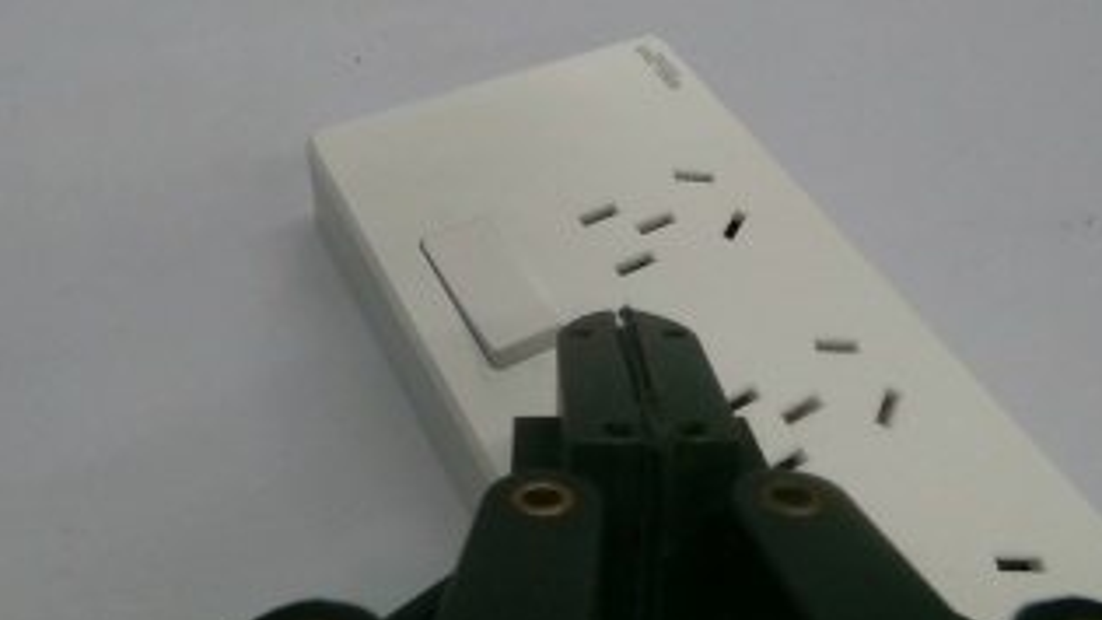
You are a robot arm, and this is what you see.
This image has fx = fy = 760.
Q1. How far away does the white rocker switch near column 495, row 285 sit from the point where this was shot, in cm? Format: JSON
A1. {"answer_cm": 13.2}

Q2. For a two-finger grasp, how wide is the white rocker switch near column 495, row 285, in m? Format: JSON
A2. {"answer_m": 0.014}

